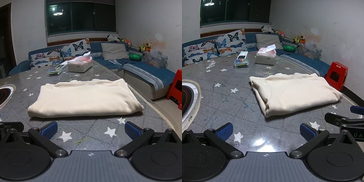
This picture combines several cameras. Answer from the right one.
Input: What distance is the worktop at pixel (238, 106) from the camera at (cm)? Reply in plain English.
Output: The worktop at pixel (238, 106) is at a depth of 23.3 centimeters.
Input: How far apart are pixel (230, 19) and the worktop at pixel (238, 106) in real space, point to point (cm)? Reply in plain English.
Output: The segment joining pixel (230, 19) and the worktop at pixel (238, 106) has a length of 291.8 centimeters.
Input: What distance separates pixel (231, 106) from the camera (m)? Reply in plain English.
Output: Pixel (231, 106) appears at a camera distance of 0.229 meters.
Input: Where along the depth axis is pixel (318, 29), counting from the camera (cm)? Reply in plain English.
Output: Pixel (318, 29) is at a depth of 174.0 centimeters.
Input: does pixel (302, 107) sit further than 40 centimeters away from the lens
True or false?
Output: False.
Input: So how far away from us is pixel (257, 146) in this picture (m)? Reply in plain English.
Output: Relative to the camera, pixel (257, 146) sits at a depth of 0.159 meters.
